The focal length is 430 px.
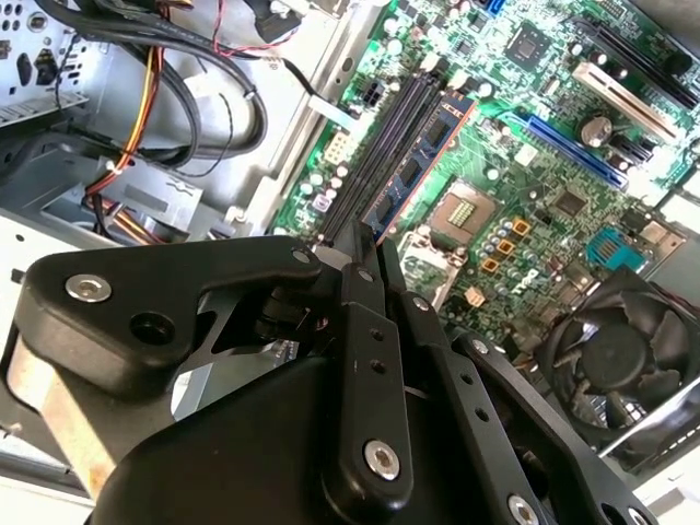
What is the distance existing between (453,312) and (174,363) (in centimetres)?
32.1

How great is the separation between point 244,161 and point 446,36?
0.16 m

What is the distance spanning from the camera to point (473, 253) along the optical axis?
1.110 feet

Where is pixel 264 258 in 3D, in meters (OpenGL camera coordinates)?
(-0.020, 0.001, -0.102)

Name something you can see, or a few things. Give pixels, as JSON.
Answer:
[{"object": "ram", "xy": [420, 153]}]

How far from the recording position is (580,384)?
0.919 feet

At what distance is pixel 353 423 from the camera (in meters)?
0.07

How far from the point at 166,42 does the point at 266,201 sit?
0.393 ft

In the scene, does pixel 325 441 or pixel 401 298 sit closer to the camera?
pixel 325 441

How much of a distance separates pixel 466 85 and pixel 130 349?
0.26m

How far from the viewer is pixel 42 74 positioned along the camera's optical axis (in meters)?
0.24

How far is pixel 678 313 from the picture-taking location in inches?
9.56

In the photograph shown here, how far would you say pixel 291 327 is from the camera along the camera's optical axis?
111mm

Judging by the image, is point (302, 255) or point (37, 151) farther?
point (37, 151)

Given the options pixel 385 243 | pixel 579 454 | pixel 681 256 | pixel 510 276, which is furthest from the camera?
pixel 510 276

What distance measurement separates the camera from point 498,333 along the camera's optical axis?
37.8 centimetres

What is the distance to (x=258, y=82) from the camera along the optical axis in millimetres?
285

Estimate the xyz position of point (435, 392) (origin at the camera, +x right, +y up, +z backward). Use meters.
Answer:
(0.018, -0.027, -0.089)
